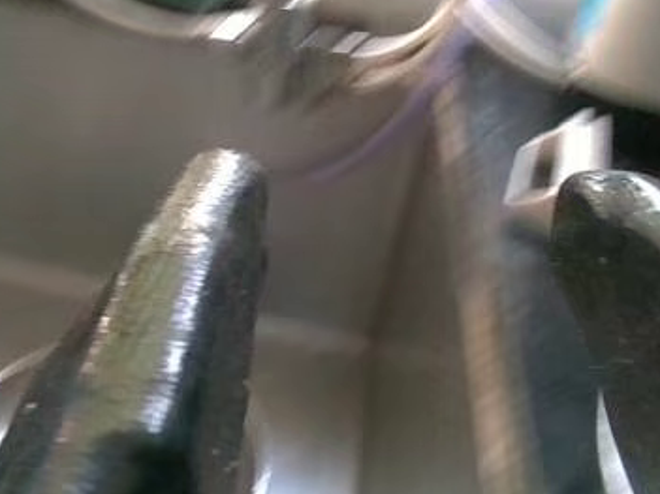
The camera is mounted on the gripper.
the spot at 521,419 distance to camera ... 23.2 centimeters
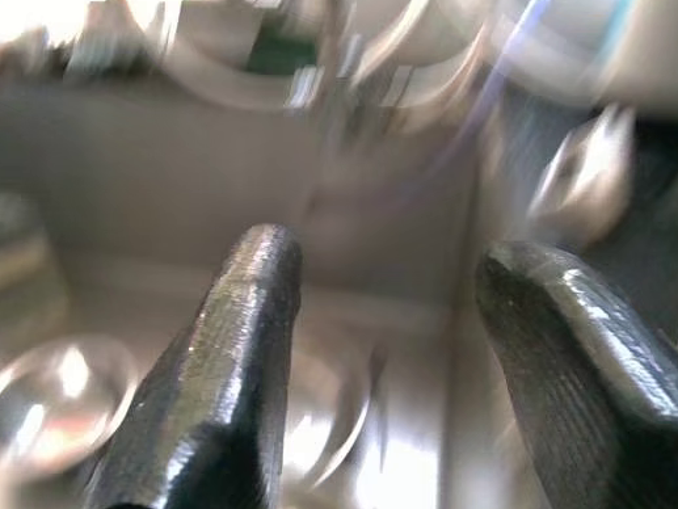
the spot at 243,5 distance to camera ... 42.6 centimeters
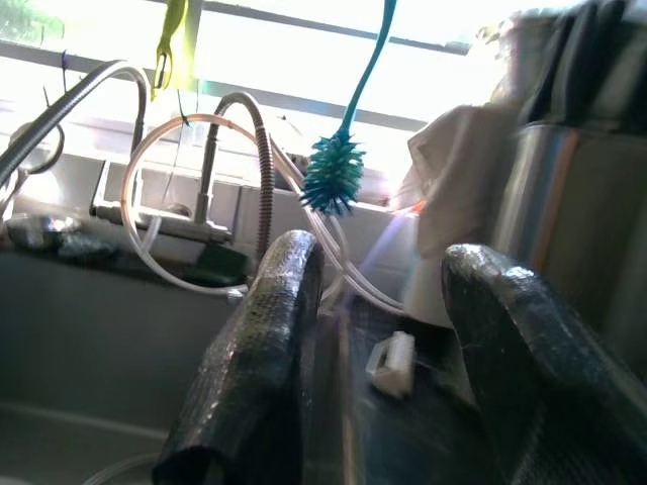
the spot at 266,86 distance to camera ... 61.4 centimeters
